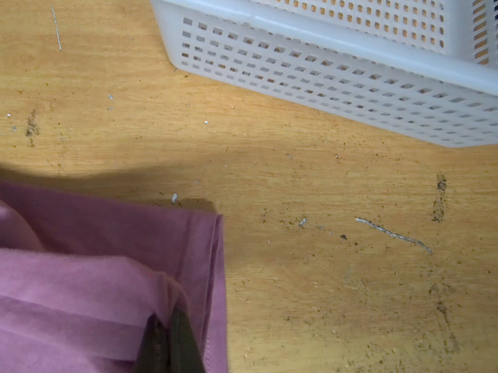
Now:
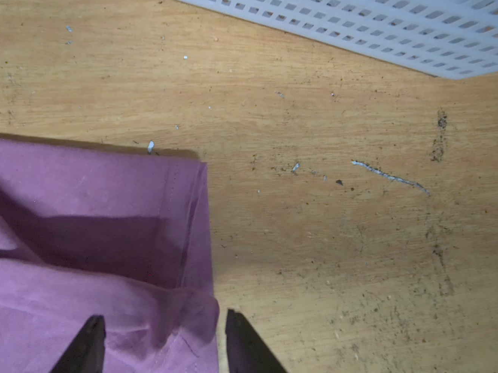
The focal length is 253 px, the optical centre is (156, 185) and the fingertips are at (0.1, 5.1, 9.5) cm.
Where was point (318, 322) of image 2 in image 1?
[324, 369]
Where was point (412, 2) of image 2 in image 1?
[400, 80]
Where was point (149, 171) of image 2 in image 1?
[173, 219]
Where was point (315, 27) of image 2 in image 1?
[317, 96]
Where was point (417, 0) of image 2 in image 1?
[404, 79]
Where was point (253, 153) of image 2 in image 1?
[264, 207]
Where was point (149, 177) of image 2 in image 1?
[173, 224]
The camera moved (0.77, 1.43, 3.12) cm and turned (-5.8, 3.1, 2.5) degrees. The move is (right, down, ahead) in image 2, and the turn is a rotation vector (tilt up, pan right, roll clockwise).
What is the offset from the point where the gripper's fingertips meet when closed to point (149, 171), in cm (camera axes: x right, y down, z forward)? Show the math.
In image 1: (173, 219)
Lens distortion: small, but non-square pixels can throw off triangulation
Depth by eye ≈ 17.2 cm
Right of the camera = (x - centre x) · depth / focal length = (149 - 156) · 17.2 / 253 = -0.5 cm
Down from the camera = (y - centre y) · depth / focal length = (171 - 185) · 17.2 / 253 = -1.0 cm
From the fingertips = (right, down, depth) - fingertips = (-0.5, -1.0, 17.2) - (0.1, 5.1, 9.5) = (-0.6, -6.1, 7.7) cm
Would the fingertips close on that exact spot? no
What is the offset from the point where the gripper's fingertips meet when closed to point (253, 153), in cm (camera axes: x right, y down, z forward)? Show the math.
In image 1: (264, 207)
Lens distortion: small, but non-square pixels can throw off triangulation
Depth by eye ≈ 19.1 cm
Right of the camera = (x - centre x) · depth / focal length = (253 - 156) · 19.1 / 253 = 7.3 cm
Down from the camera = (y - centre y) · depth / focal length = (153 - 185) · 19.1 / 253 = -2.4 cm
From the fingertips = (right, down, depth) - fingertips = (7.3, -2.4, 19.1) - (0.1, 5.1, 9.5) = (7.2, -7.5, 9.6) cm
Would the fingertips close on that exact spot? no
